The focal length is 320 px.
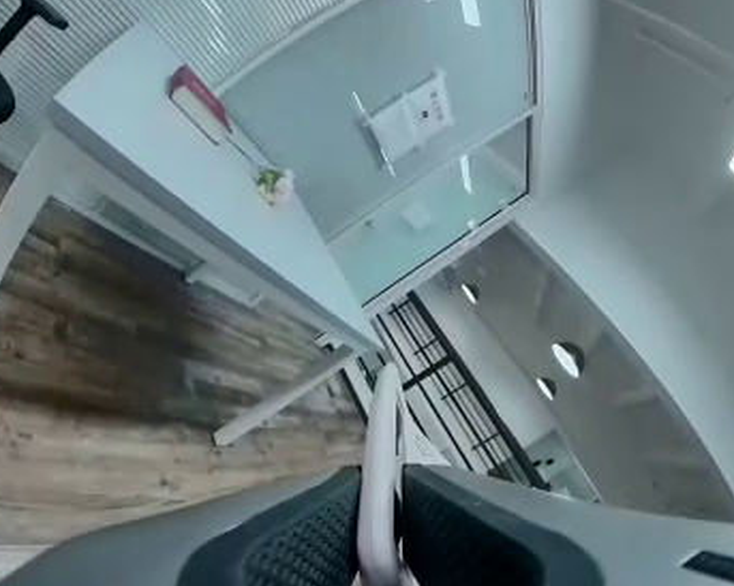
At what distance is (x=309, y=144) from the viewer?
156.2 cm

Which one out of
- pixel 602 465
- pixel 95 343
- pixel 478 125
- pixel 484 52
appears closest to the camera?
pixel 95 343

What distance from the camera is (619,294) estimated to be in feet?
7.762

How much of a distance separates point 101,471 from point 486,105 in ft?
8.280

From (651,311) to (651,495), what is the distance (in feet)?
15.039

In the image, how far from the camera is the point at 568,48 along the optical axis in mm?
1654

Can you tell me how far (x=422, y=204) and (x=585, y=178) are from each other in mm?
1953

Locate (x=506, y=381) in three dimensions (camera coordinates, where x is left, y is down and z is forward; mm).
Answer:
(-2386, 1513, 5127)

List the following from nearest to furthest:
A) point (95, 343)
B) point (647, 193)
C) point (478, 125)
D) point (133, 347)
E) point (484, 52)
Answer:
1. point (95, 343)
2. point (133, 347)
3. point (484, 52)
4. point (478, 125)
5. point (647, 193)

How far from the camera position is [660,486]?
3872 millimetres

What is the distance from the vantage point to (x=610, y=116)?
7.144 feet

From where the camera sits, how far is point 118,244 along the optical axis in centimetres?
134.8

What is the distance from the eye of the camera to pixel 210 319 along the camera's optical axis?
1.694m

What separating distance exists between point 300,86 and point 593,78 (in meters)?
2.238

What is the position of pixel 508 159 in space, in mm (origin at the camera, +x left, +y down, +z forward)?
(-1142, -1108, 2423)

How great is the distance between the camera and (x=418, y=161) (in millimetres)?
1953

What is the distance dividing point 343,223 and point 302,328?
3.884 ft

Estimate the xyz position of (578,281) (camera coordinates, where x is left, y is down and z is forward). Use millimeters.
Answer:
(-1861, -124, 2532)

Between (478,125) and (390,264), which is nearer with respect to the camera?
(478,125)

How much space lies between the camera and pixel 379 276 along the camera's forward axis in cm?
290.3

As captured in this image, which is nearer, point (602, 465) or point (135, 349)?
point (135, 349)

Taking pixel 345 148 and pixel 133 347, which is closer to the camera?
pixel 133 347

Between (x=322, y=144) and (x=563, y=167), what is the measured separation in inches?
93.35
